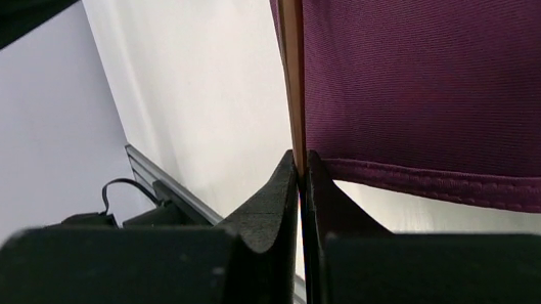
**Question:** On which side, left or right, of the fingers is the case at column 430, row 23?
**Answer:** Right.

**Question:** How far must I push the gripper forward so the fingertips line up with the copper utensil at column 287, row 23?
**Answer:** 0.9 inches.

